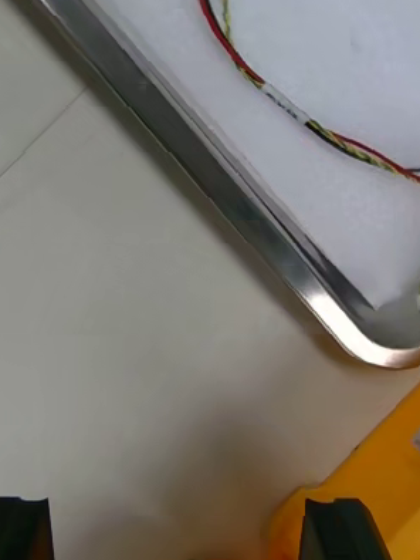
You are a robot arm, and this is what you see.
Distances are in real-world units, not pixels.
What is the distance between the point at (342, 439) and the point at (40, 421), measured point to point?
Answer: about 14.4cm
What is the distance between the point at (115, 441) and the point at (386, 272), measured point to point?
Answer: about 14.4cm
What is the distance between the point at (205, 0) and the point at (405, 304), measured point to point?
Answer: about 16.0cm
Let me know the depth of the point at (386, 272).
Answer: about 26.1cm
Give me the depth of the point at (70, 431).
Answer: about 24.5cm
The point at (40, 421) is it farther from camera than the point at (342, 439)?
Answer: no
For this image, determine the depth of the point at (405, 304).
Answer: about 26.3cm
